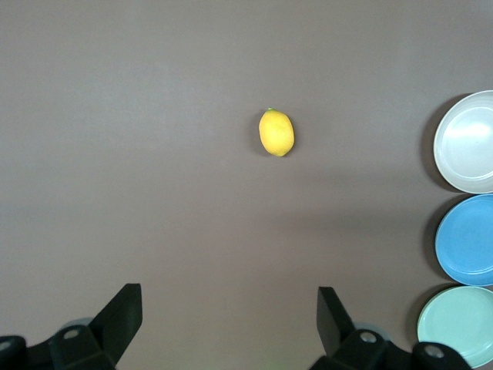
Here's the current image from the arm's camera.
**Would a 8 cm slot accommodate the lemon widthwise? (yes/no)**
yes

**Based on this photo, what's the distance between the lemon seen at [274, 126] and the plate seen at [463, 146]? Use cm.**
38.3 cm

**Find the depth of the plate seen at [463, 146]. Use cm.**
58.9 cm

